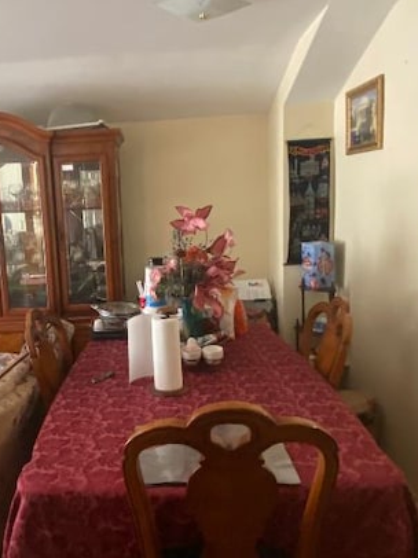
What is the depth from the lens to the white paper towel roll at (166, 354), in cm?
153.1
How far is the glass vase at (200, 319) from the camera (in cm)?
193.8
